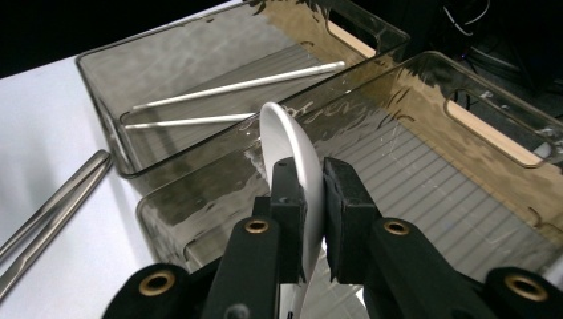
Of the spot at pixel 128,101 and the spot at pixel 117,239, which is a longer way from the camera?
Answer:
the spot at pixel 128,101
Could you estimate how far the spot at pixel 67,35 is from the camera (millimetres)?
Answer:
approximately 436 millimeters
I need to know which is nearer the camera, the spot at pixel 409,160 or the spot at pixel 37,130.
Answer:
the spot at pixel 409,160
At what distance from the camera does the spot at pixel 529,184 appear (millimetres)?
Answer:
approximately 225 millimeters
